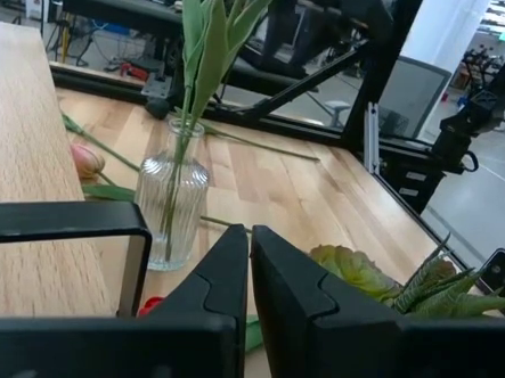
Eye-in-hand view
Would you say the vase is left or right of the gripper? left
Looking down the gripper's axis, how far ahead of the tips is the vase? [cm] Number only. 20.2
